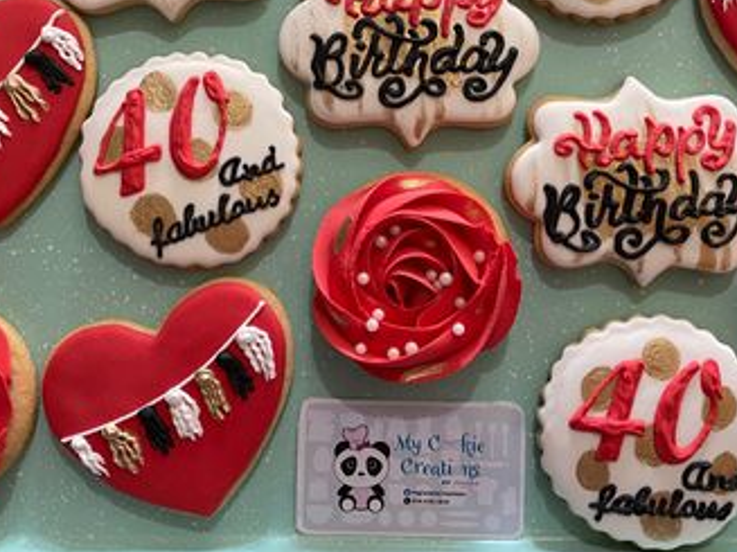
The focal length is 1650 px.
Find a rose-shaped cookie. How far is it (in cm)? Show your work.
Pixel: (413, 278)
Endpoints: (318, 228), (510, 325)
Apparent size = sqrt((510 - 318)**2 + (325 - 228)**2) = 215 px
True size ~ 8.0 cm
Depth = focal length * true size / apparent size = 1650 * 8.0 / 215 = 61.4 cm
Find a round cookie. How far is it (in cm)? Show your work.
Pixel: (652, 431)
Endpoints: (587, 334), (720, 530)
Apparent size = sqrt((720 - 587)**2 + (530 - 334)**2) = 237 px
True size ~ 9.0 cm
Depth = focal length * true size / apparent size = 1650 * 9.0 / 237 = 62.7 cm
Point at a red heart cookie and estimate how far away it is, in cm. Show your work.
Pixel: (174, 395)
Endpoints: (66, 447), (289, 341)
Apparent size = sqrt((289 - 66)**2 + (447 - 341)**2) = 247 px
True size ~ 9.4 cm
Depth = focal length * true size / apparent size = 1650 * 9.4 / 247 = 62.8 cm
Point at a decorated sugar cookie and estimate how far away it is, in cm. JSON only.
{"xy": [638, 183], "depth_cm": 62.9}
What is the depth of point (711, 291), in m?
0.647
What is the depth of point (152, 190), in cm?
62.7
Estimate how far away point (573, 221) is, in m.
0.629
